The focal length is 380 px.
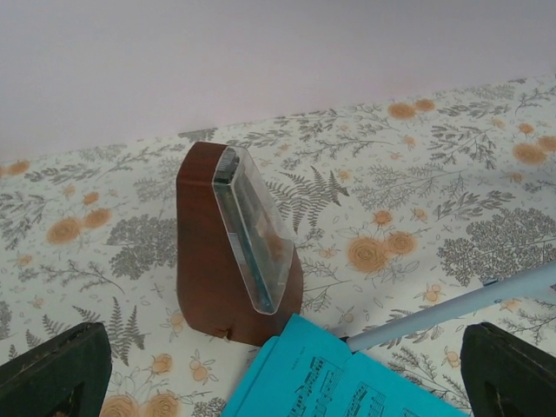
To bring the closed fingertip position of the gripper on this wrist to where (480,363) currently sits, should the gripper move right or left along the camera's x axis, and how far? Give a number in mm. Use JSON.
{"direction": "right", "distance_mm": 44}

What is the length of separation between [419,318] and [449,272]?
135 millimetres

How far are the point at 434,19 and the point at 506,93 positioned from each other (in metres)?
0.19

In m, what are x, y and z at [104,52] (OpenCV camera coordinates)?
(-0.211, -0.190, 0.454)

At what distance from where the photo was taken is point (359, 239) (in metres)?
0.43

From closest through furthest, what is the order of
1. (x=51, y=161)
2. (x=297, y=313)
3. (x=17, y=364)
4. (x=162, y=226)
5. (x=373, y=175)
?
1. (x=17, y=364)
2. (x=297, y=313)
3. (x=162, y=226)
4. (x=373, y=175)
5. (x=51, y=161)

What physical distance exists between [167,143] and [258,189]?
323 millimetres

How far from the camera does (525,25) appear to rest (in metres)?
0.53

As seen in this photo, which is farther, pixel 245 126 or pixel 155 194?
pixel 245 126

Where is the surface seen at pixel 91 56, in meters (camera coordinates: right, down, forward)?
(-0.228, -0.185, 0.456)

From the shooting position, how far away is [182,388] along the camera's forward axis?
339mm

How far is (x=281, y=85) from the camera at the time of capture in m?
0.54

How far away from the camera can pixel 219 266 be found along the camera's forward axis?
28.0 cm

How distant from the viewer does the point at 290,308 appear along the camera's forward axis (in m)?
0.35

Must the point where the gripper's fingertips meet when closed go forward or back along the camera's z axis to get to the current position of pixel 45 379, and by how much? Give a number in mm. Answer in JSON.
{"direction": "back", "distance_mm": 24}

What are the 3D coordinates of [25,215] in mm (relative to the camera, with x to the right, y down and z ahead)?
(-323, 9, 479)

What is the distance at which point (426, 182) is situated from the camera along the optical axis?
478 mm

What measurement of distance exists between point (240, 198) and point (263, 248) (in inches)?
2.20

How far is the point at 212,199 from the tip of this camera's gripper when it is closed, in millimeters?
151

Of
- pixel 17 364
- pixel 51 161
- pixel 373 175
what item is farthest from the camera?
pixel 51 161

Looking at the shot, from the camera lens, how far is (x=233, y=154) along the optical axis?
0.24 meters

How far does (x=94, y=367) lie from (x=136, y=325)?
1.041 feet

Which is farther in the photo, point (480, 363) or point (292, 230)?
point (292, 230)

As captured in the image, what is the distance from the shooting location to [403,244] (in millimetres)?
421

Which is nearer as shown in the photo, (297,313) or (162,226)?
(297,313)

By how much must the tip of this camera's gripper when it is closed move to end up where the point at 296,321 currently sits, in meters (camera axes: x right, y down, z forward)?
(0.015, 0.066, 0.241)

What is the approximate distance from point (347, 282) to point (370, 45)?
12.91 inches
